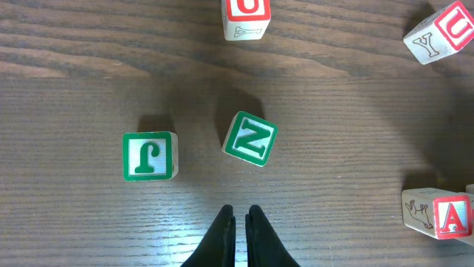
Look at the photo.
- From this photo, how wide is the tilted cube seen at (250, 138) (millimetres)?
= 31
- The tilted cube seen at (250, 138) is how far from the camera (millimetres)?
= 157
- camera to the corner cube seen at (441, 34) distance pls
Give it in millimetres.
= 179
